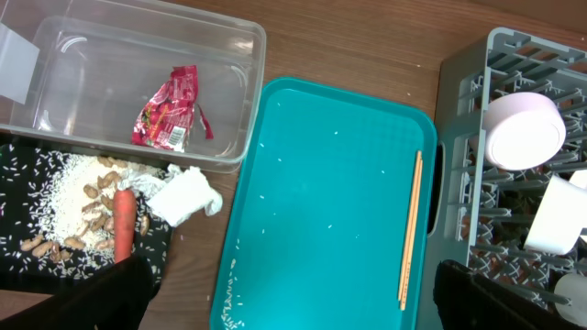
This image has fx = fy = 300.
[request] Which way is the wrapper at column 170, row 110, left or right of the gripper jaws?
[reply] left
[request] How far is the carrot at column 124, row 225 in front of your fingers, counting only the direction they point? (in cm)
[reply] 24.8
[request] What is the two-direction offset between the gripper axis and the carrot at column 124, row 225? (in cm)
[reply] left by 22.6, down by 17.3
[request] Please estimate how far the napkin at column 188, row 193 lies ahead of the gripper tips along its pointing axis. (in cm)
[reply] 25.5
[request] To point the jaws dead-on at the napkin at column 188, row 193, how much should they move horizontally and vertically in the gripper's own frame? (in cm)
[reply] left by 13.5, down by 12.8
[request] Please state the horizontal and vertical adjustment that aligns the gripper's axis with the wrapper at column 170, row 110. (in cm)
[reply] left by 17.6, down by 4.3
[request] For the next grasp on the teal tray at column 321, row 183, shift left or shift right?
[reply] right
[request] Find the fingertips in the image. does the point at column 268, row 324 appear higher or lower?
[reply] lower
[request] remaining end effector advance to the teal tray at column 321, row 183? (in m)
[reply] 0.336
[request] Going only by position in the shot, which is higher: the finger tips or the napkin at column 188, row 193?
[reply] the napkin at column 188, row 193
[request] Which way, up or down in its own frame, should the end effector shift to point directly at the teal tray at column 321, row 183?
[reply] down
